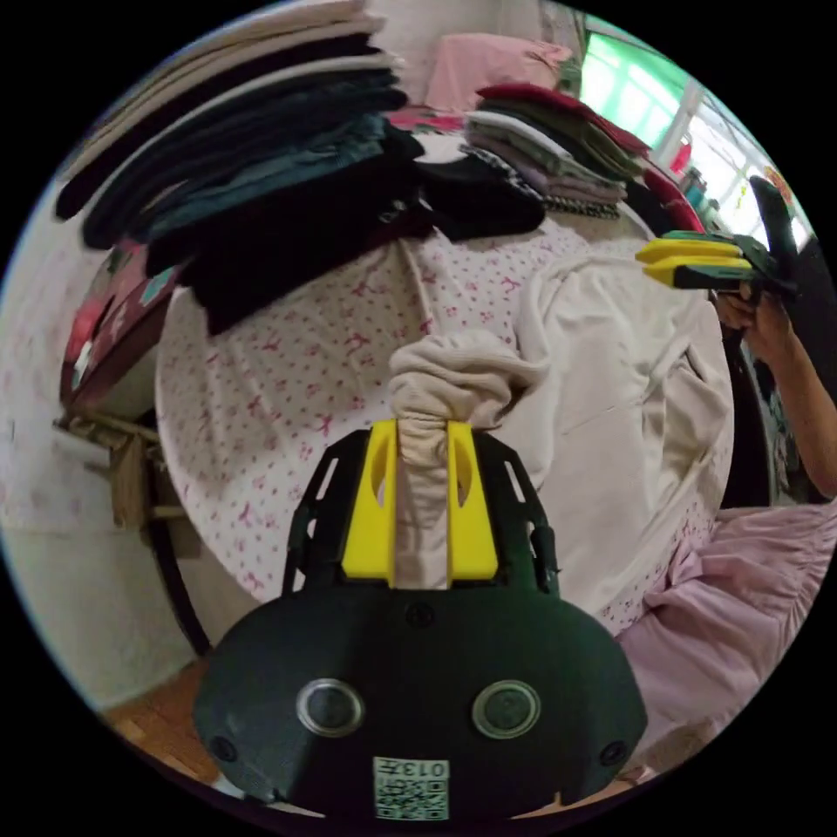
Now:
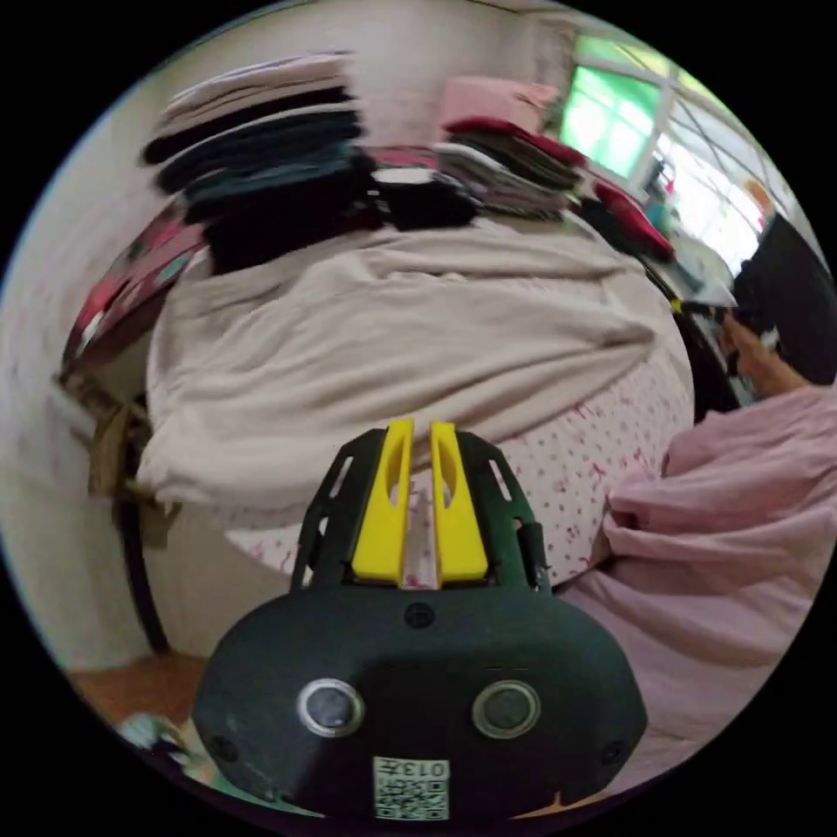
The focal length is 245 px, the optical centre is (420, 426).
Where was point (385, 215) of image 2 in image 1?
[436, 218]
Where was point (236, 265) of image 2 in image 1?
[241, 309]
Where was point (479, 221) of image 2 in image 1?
[545, 225]
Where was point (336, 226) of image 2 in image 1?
[372, 239]
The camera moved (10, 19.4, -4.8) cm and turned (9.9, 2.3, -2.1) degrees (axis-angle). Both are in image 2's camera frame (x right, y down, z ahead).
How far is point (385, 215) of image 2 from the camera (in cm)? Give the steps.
Same point in image 1: (436, 218)
Lens distortion: too large to triangulate
Depth by eye: about 44.1 cm
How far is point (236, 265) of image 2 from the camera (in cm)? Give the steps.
Same point in image 1: (241, 309)
Lens distortion: too large to triangulate
Depth by eye: about 35.0 cm
